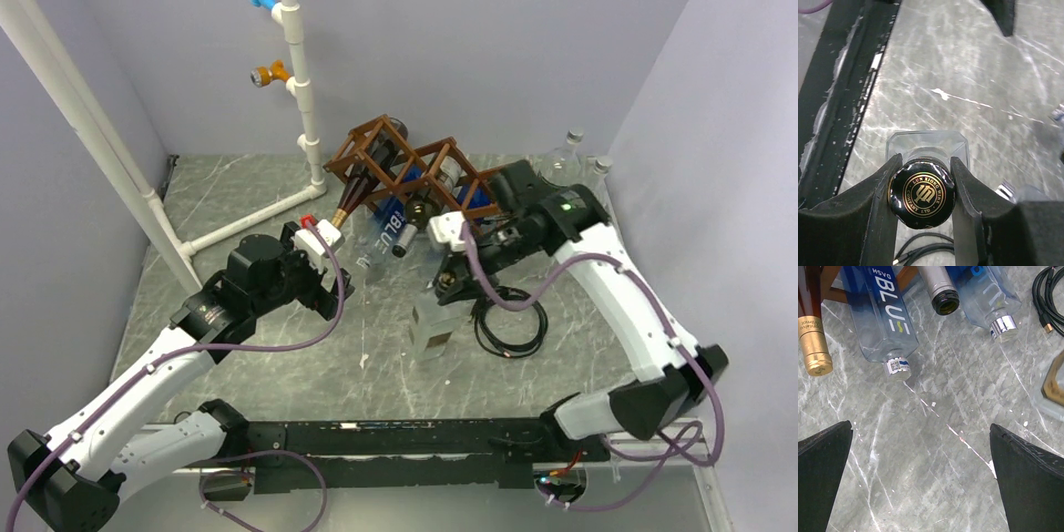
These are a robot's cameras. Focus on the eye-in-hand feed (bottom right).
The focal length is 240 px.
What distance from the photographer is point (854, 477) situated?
35.6 centimetres

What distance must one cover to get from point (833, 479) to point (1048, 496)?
100mm

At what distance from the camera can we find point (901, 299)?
34.8 cm

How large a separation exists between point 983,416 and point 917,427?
0.336 ft

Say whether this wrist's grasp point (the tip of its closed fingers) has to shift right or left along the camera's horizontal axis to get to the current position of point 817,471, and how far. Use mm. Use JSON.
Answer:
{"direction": "left", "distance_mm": 44}

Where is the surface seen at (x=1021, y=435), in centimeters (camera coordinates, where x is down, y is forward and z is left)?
(5.5, 35.6, -13.5)

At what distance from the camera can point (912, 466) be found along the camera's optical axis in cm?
35.5

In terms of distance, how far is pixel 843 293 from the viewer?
1.199 ft

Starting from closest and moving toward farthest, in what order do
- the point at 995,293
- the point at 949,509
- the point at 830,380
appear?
1. the point at 995,293
2. the point at 949,509
3. the point at 830,380

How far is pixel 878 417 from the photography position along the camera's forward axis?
37.8 centimetres

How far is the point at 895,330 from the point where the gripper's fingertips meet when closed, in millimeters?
194

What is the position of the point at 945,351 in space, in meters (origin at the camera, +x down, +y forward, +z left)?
(-0.078, 0.400, -0.023)

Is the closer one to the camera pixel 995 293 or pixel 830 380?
pixel 995 293

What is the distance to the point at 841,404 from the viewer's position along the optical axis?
38.8 cm

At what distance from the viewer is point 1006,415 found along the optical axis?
365 millimetres

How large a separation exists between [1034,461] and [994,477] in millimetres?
276

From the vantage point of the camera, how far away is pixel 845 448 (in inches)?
5.54

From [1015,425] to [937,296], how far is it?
0.222m

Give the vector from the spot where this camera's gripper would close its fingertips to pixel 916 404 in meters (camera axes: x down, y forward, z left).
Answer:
(-0.009, 0.230, 0.016)

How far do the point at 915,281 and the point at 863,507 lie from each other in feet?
1.280

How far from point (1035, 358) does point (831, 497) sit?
36.3 centimetres

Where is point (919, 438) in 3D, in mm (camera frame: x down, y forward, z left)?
(60, 365, 18)

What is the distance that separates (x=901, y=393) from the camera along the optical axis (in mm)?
386

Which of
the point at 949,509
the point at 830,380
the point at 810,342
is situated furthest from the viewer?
the point at 830,380

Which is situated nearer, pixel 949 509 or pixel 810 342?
pixel 810 342

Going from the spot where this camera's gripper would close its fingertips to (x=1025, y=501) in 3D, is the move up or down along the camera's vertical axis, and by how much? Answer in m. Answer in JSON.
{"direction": "down", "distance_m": 0.022}

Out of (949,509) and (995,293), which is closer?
(995,293)
